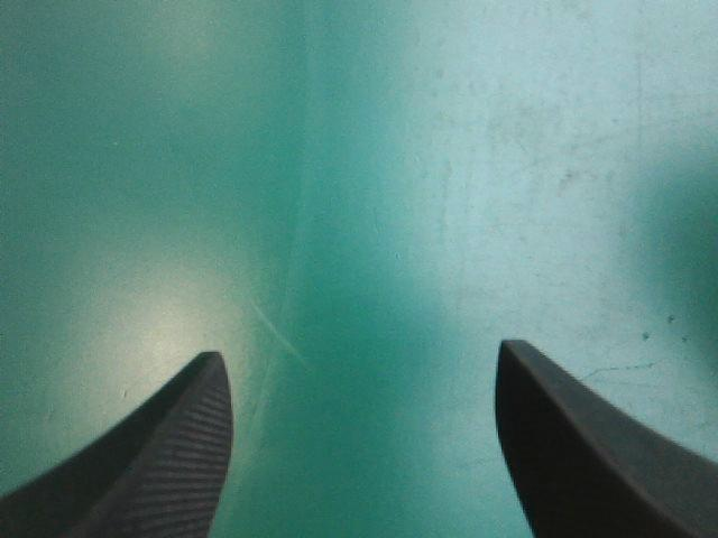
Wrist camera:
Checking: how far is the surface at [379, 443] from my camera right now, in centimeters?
Approximately 25.8 cm
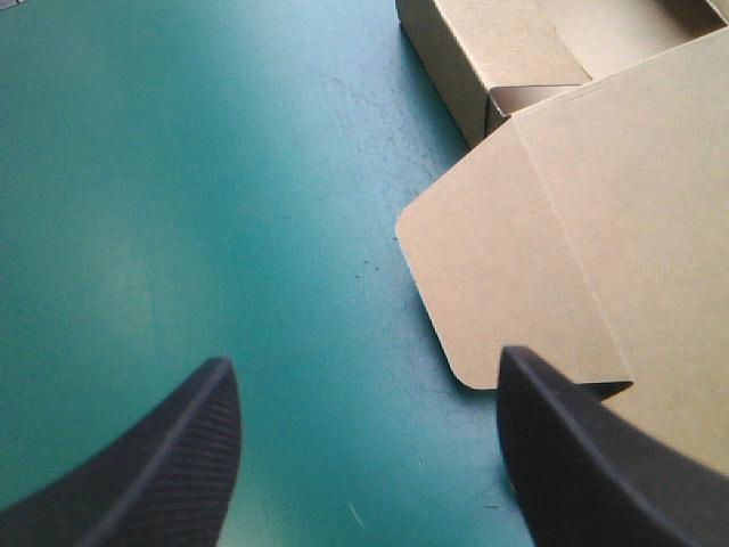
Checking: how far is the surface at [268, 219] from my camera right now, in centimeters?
Approximately 47.2 cm
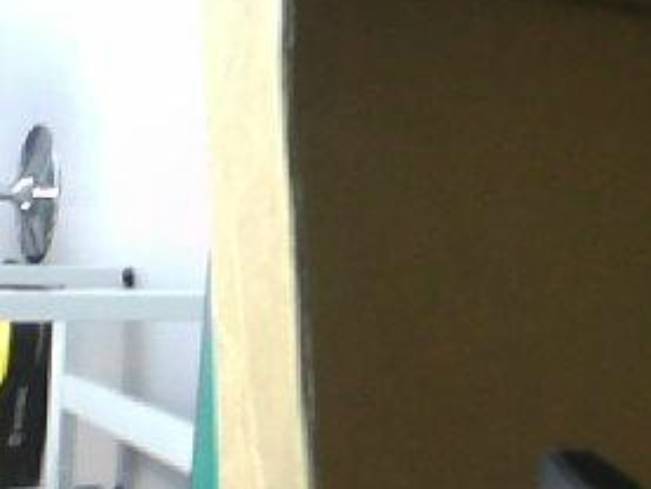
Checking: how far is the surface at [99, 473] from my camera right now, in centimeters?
Approximately 319.9 cm
